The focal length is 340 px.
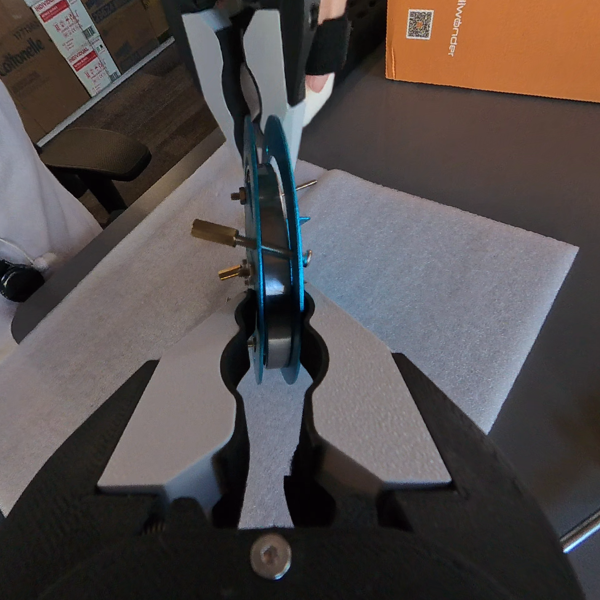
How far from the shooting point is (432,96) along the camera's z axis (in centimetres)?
31.0

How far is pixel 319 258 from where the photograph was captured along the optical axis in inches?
9.20

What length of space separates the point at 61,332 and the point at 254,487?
180mm

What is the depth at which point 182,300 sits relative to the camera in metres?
0.232

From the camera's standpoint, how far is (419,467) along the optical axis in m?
0.066

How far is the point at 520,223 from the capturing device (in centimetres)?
22.8

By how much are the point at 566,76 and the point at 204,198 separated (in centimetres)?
28.2

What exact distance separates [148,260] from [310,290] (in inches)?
7.05

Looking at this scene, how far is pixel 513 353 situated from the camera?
183 mm

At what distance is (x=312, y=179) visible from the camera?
277mm

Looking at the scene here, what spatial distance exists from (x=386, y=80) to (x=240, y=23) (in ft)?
0.595

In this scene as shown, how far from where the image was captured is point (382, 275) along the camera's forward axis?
0.721 feet

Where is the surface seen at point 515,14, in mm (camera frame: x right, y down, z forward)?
(145, -194, 255)

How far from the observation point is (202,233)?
12.4cm

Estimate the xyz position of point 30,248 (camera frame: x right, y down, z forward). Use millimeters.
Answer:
(-232, -44, 279)

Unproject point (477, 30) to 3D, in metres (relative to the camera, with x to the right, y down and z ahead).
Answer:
(0.129, -0.197, 0.272)

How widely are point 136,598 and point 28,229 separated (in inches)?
13.00

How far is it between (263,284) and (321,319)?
0.022 m
